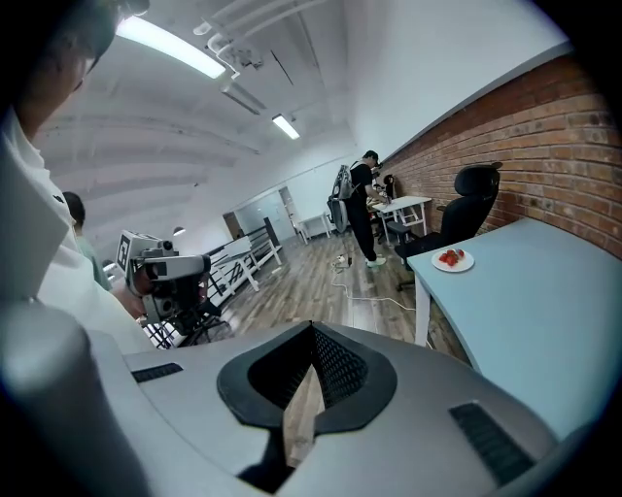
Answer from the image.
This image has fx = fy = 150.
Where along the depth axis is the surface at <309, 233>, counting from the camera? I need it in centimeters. Looks like 478.8 centimeters.
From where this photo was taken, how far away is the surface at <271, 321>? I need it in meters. That's 1.655 meters.
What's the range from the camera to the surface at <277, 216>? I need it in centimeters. It's roughly 499.1 centimeters from the lens.
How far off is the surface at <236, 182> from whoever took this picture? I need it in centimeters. 452.5 centimeters.
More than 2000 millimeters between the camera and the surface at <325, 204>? Yes.
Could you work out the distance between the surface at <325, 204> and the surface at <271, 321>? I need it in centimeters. Somewhere around 360.8 centimeters.
